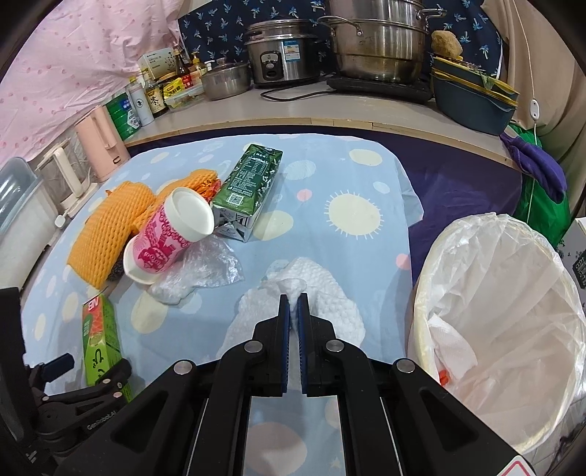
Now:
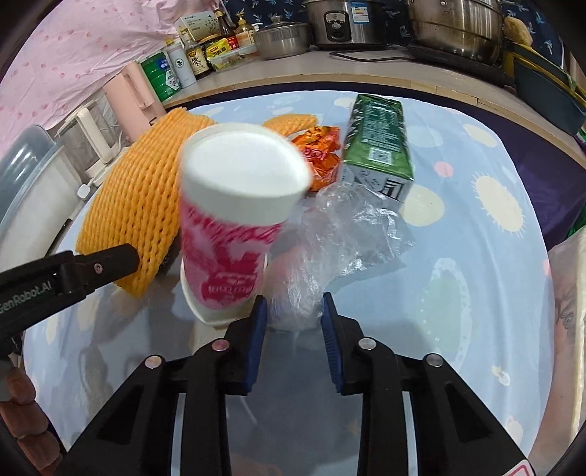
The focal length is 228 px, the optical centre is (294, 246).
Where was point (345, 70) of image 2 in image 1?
[263, 114]
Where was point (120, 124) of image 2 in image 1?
[88, 160]
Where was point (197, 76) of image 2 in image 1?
[154, 114]
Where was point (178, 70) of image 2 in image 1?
[138, 110]
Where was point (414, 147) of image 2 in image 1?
[286, 181]
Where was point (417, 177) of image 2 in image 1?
[280, 204]
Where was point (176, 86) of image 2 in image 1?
[136, 125]
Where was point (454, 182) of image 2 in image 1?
[308, 205]
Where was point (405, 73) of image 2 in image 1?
[312, 110]
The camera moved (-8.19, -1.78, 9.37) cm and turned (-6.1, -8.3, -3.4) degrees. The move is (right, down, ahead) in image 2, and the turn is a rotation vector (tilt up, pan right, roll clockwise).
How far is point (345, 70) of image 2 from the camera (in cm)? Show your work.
In image 1: (263, 114)
Lens distortion: too large to triangulate
Depth ≈ 30.9 cm
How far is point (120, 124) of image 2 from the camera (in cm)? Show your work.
In image 1: (88, 160)
Lens distortion: too large to triangulate
Depth ≈ 44.7 cm
